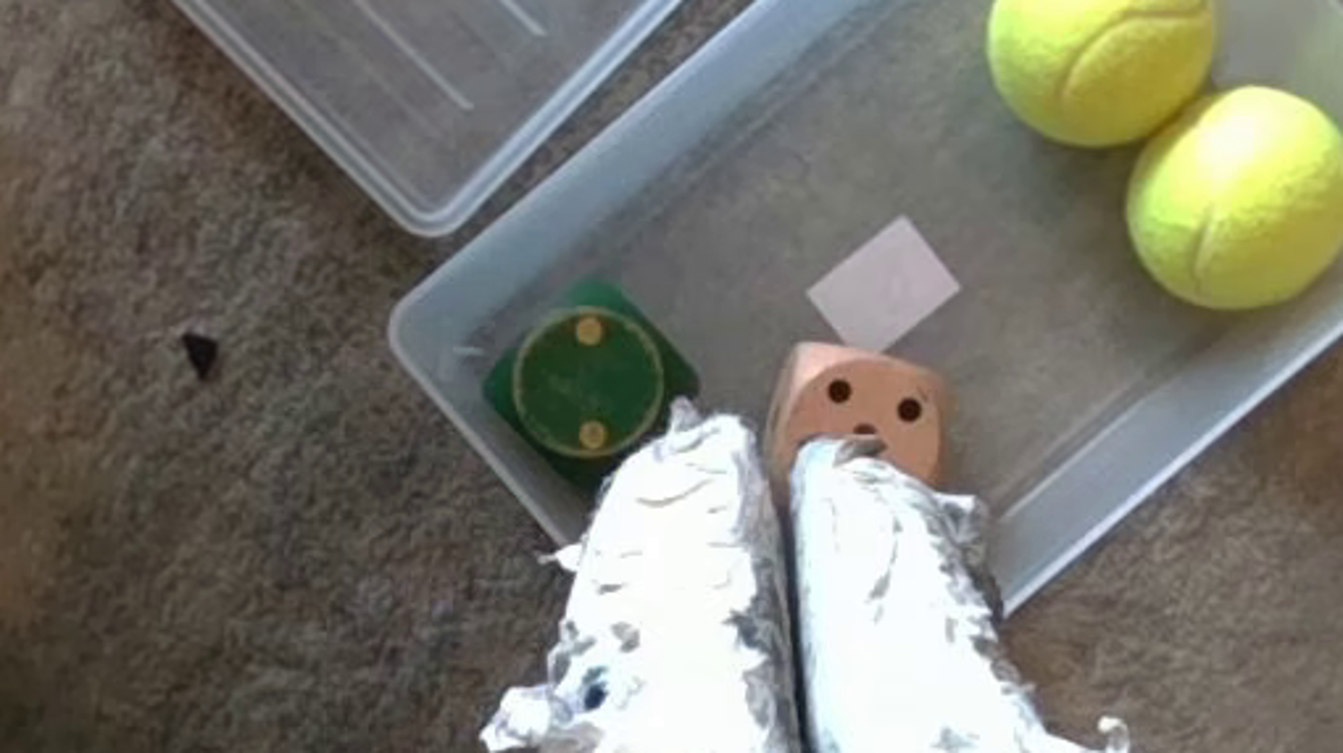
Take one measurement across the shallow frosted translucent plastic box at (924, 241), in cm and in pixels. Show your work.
True span ≈ 20.5 cm
Opposite edges: (737, 22), (1144, 499)
Span in pixels = √((1144 − 737)² + (499 − 22)²) = 627 px
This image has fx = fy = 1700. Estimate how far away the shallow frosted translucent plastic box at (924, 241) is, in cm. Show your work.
Distance from the camera = focal length × true span ÷ span in pixels = 1700 × 20.5 ÷ 627 = 55.6 cm
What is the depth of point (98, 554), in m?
0.58
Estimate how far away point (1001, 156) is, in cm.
56.0
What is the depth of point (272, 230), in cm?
56.9
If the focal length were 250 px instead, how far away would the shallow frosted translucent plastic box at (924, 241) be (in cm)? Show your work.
Distance from the camera = focal length × true span ÷ span in pixels = 250 × 20.5 ÷ 627 = 8.2 cm
